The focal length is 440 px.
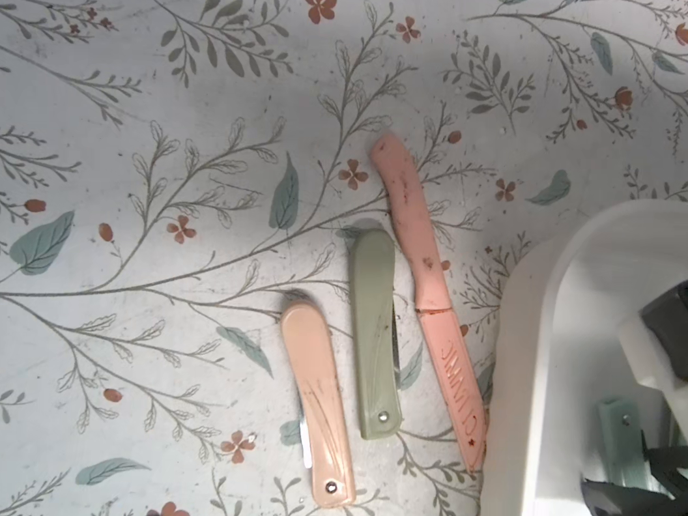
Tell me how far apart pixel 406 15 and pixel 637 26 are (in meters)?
0.138

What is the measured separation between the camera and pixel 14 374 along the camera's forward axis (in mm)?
213

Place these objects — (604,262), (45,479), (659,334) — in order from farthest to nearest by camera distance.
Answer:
1. (604,262)
2. (45,479)
3. (659,334)

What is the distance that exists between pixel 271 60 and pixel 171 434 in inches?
7.06

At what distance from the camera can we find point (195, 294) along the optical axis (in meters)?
0.221

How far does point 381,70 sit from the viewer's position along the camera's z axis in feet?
0.763

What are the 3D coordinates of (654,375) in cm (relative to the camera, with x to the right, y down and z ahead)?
(12.5, 4.4, 16.2)

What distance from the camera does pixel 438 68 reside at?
23.6 cm

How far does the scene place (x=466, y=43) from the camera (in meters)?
0.237

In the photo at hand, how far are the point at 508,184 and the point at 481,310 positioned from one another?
0.067 meters

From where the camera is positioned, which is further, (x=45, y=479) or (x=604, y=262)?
(x=604, y=262)

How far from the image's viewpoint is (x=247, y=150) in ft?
0.740

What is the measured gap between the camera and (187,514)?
218mm

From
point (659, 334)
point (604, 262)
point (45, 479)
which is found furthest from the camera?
point (604, 262)

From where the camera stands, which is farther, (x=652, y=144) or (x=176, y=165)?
(x=652, y=144)

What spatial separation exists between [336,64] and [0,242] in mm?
175

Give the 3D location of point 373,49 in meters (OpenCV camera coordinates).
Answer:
(0.017, -0.100, 0.233)

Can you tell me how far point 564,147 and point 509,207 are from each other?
0.046m

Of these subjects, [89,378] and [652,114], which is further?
[652,114]

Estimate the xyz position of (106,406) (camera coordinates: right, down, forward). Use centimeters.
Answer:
(-11.2, 6.7, 21.6)

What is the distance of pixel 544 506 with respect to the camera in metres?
0.230

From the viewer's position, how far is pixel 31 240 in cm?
21.5

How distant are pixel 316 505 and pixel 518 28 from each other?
0.263 metres
